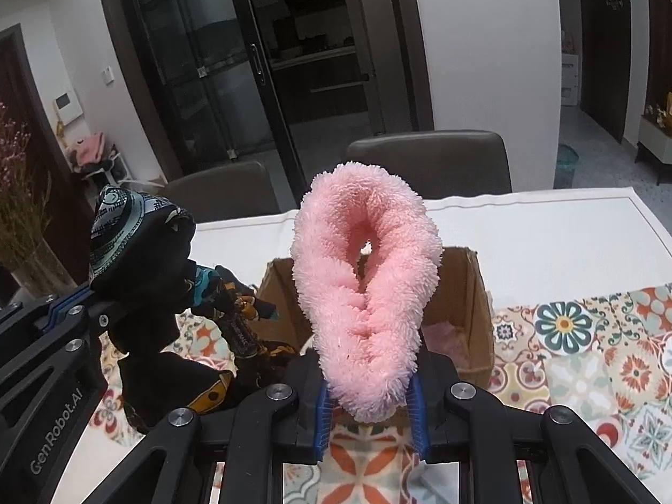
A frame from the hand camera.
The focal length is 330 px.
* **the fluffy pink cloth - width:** 4.1 cm
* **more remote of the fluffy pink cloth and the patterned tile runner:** the patterned tile runner
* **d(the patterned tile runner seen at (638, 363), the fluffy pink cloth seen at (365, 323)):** 46.1 cm
